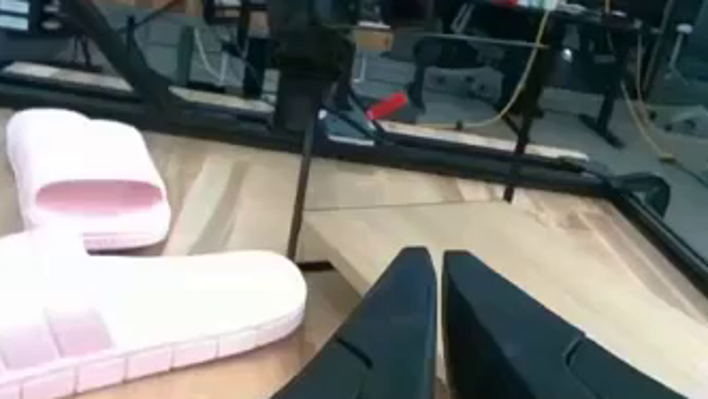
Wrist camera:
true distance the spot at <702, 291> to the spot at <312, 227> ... 360 millimetres
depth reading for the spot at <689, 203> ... 3464 millimetres
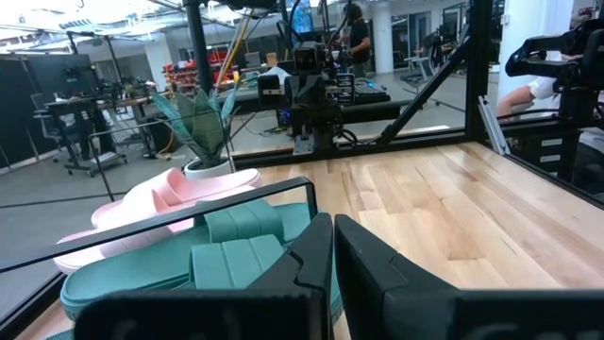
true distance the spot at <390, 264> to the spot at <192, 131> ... 558 millimetres
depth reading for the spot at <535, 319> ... 35 millimetres
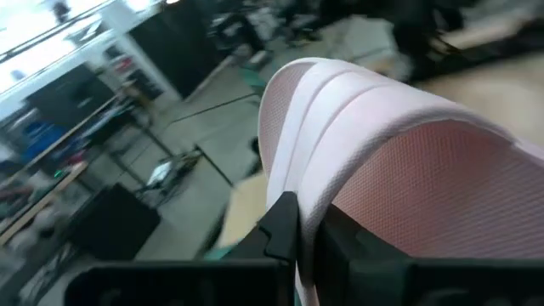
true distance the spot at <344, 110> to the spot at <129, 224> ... 2769 millimetres
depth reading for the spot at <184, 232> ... 2366 millimetres
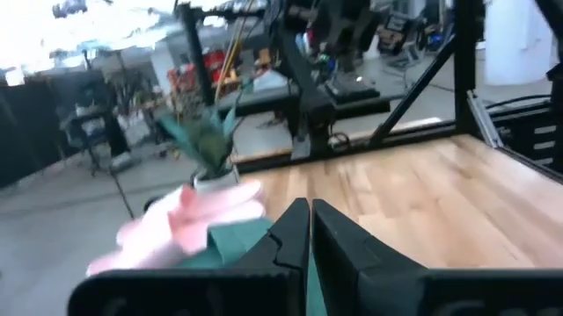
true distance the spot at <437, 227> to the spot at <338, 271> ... 380 millimetres
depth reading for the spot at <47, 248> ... 2343 millimetres
